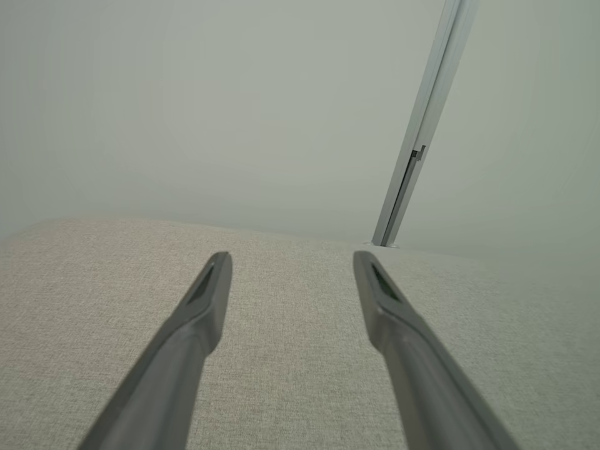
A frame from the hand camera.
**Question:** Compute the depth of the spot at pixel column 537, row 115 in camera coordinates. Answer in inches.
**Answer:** 27.8 inches.

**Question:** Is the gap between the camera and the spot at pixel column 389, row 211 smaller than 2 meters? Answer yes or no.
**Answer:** Yes.

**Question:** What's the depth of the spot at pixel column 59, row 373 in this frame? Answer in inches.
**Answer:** 8.2 inches.

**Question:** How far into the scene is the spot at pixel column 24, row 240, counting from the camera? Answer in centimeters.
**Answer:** 36.5 centimeters.

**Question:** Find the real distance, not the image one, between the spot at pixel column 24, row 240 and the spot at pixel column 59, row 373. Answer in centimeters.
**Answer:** 24.7 centimeters.

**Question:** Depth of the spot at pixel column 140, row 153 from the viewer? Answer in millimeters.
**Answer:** 654 millimeters.

